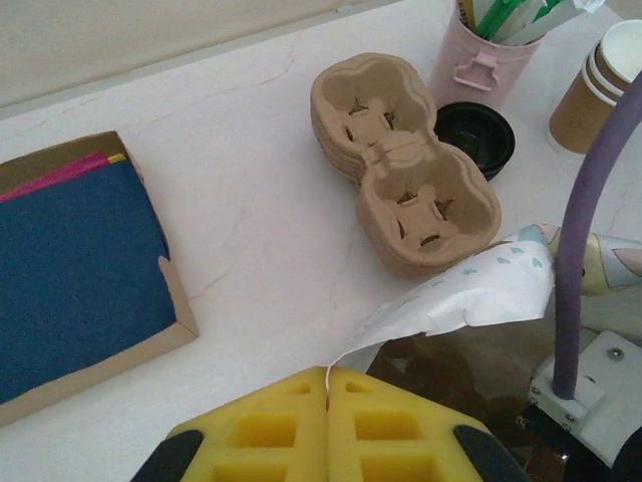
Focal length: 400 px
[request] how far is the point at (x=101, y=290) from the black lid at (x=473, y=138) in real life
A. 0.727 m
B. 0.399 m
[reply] B
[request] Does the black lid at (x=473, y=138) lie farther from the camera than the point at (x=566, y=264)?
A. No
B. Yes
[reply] B
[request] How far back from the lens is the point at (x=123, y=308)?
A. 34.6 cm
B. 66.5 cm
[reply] A
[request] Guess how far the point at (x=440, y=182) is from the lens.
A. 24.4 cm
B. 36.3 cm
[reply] B
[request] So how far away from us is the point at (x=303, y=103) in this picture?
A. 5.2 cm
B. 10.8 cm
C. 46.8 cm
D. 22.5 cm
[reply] C
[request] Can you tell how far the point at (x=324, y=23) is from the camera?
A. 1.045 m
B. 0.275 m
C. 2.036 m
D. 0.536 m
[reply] D
